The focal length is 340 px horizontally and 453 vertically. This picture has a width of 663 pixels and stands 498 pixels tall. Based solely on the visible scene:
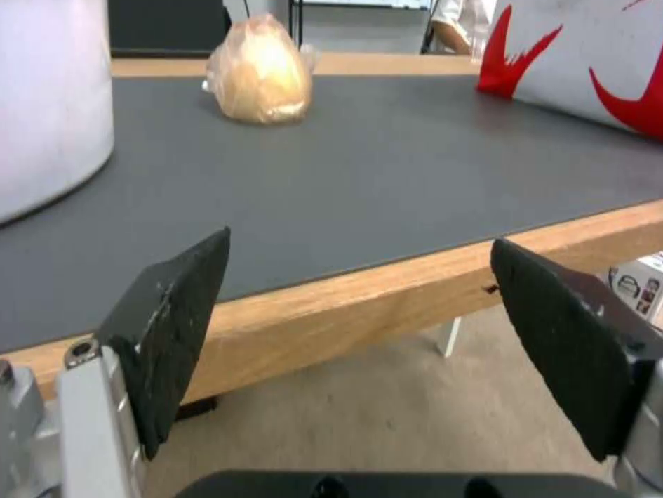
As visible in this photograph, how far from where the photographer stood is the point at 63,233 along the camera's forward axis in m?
0.161

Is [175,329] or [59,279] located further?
[59,279]

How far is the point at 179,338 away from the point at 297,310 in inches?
2.19

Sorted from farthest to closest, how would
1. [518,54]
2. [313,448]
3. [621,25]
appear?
[313,448], [518,54], [621,25]

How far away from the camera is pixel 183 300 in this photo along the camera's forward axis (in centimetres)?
9.4

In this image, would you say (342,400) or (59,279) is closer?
(59,279)

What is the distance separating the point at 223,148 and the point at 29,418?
0.203m

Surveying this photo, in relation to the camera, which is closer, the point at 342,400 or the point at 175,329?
the point at 175,329

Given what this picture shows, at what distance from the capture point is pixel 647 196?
0.247 metres

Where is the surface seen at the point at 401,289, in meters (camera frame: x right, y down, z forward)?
(0.032, 0.014, 0.156)

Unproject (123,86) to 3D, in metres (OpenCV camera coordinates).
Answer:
(-0.233, -0.136, 0.379)

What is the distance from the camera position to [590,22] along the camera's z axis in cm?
34.7

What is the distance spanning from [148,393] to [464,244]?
158mm

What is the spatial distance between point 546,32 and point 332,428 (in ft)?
2.887

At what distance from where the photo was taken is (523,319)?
4.15 inches

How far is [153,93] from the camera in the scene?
1.205 ft

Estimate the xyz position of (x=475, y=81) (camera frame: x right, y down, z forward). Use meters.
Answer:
(0.241, -0.210, 0.566)

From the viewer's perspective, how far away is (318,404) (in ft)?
3.475

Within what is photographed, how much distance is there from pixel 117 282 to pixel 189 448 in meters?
0.943

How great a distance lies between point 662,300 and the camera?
1321mm

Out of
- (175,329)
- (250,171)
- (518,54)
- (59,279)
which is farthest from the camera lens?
(518,54)

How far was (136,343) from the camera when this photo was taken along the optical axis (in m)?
0.076

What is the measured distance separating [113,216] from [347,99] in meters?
0.284
